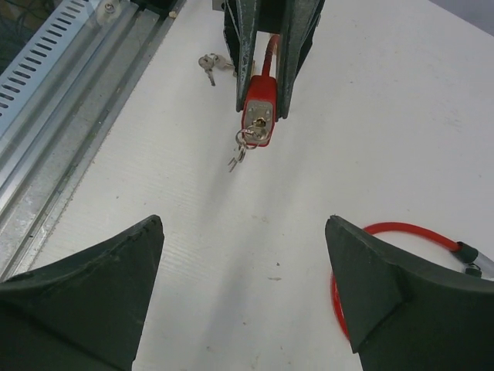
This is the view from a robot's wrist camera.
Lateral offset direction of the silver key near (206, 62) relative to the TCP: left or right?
The answer is left.
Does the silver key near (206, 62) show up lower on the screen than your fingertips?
No.
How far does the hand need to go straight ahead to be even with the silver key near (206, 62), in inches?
11.8 in from the fingertips.
